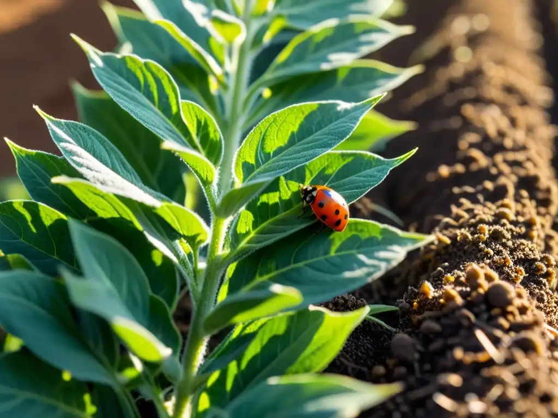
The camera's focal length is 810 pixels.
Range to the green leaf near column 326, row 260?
About 96 millimeters.

